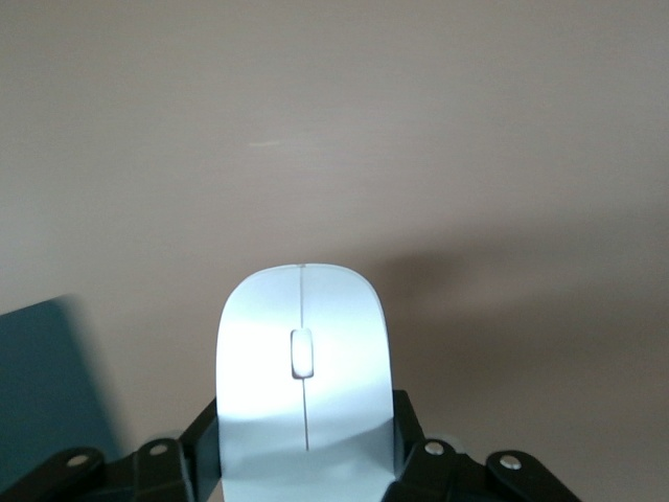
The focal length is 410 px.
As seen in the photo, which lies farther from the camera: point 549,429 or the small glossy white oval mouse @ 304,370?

point 549,429

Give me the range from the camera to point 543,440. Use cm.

roughly 27.9 cm

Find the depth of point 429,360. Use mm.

roughly 279 mm

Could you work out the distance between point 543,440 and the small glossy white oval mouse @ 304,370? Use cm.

roughly 23.4 cm

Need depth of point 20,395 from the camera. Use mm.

roughly 316 mm

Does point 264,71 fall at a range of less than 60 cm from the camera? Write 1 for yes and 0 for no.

1

